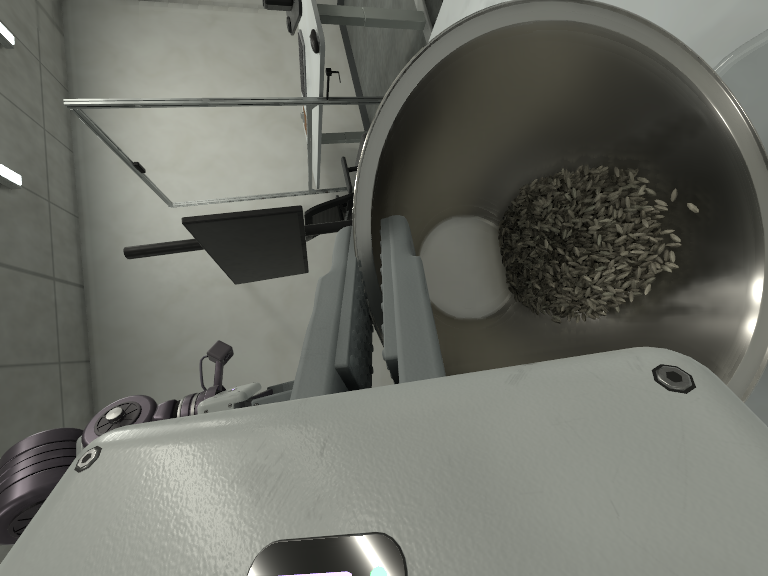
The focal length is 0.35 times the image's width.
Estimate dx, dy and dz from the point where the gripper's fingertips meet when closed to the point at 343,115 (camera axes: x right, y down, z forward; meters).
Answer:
(-0.439, -1.855, 3.086)

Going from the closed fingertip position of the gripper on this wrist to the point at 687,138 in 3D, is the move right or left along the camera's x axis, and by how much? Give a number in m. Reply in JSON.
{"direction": "right", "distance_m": 0.160}

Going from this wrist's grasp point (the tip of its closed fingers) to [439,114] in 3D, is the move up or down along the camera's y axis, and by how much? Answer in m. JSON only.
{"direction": "up", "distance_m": 0.062}

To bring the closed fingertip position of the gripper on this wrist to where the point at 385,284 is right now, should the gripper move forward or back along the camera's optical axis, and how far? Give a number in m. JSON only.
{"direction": "back", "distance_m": 0.053}

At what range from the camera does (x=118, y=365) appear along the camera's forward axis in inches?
91.46

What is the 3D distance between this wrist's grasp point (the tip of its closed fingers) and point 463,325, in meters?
0.13

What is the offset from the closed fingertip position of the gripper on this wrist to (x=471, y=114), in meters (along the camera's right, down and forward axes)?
(0.055, -0.071, 0.030)

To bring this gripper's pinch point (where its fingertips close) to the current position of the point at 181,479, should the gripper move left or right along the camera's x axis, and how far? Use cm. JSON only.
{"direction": "left", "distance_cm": 2.8}

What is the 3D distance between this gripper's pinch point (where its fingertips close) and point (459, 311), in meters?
0.13

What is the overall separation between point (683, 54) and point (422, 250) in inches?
6.53

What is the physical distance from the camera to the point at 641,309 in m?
0.18

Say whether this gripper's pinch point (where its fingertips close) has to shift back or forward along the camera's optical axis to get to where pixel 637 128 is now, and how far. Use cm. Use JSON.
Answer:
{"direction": "forward", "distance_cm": 2.1}

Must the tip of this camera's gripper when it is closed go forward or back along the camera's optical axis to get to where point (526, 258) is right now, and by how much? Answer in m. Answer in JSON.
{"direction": "forward", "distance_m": 0.082}

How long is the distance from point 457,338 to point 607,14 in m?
0.18

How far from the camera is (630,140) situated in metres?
0.17

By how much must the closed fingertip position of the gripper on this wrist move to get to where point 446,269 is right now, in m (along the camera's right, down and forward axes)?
(0.054, 0.016, 0.096)

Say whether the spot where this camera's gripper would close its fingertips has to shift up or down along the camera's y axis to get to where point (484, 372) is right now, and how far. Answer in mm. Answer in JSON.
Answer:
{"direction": "down", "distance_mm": 45}

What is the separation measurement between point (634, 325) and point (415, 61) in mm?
191

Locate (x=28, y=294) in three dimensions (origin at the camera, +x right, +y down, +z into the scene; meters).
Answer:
(-2.263, 0.041, 1.880)

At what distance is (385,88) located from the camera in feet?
8.79
